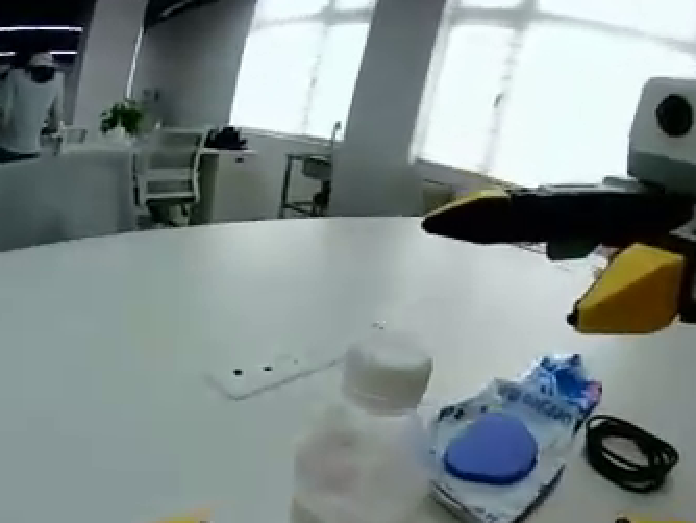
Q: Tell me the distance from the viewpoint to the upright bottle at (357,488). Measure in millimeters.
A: 150
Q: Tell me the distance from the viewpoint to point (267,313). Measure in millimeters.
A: 584
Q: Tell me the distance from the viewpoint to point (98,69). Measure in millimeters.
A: 4590
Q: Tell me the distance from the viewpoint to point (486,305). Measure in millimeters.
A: 772
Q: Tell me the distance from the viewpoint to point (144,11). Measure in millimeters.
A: 4730
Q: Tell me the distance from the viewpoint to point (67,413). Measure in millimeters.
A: 317
